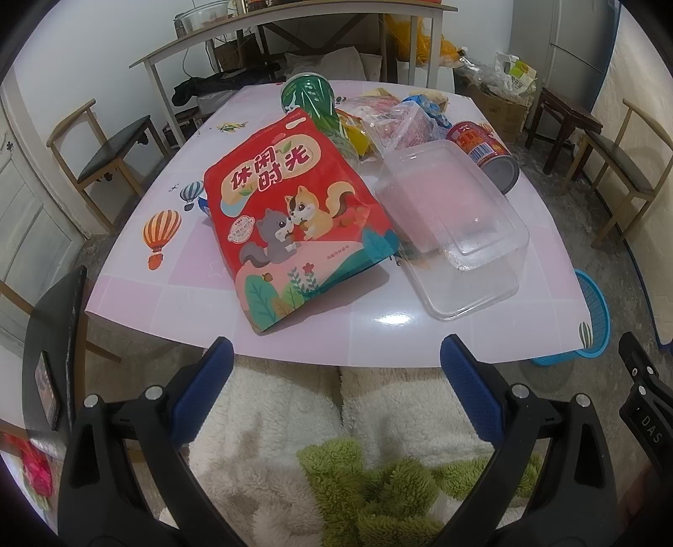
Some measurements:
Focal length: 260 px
The camera sees pixel column 204, row 152 at a depth of 0.37 m.
The camera sees pixel column 146, row 110 at a depth of 1.00 m.
The camera sees pixel column 299, row 471 at a depth of 0.14 m.
The camera sees pixel column 179, row 113 at a depth of 1.23 m.
The camera sees pixel column 540, row 391 at a depth of 0.51 m.
The camera sees pixel column 531, row 423 at a depth of 0.05 m.
